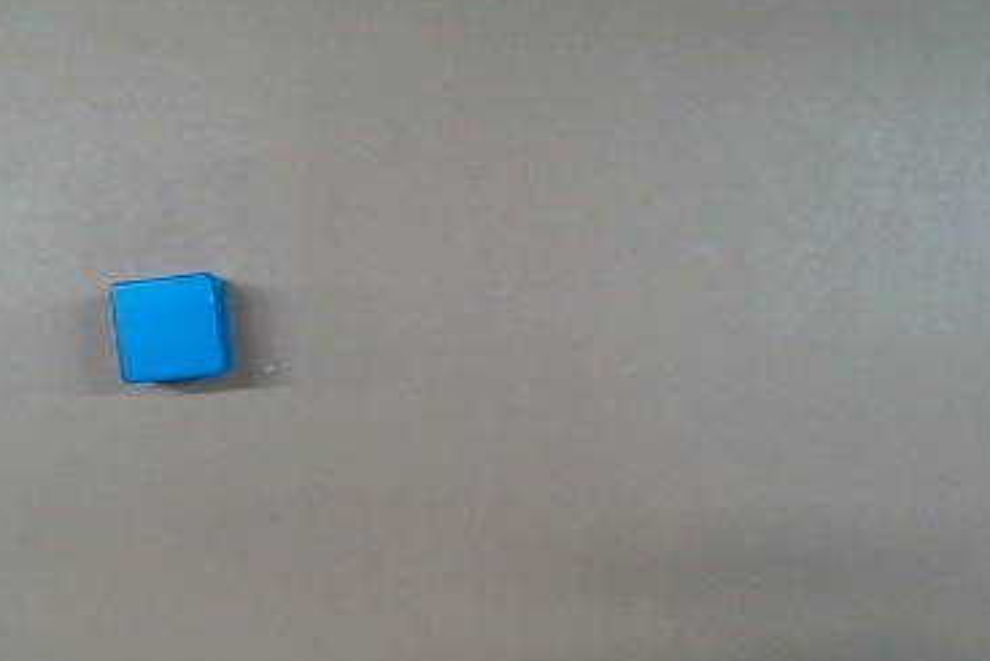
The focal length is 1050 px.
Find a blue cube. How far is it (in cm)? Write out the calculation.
Location: (168, 319)
Edges: (117, 335), (227, 322)
Span in the image = sqrt((227 - 117)^2 + (335 - 322)^2) = 111 px
Real span: about 5.4 cm
Depth = focal length * real span / span in the image = 1050 * 5.4 / 111 = 51.1 cm
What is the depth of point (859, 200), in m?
0.537
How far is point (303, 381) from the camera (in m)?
0.550
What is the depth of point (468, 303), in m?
0.544
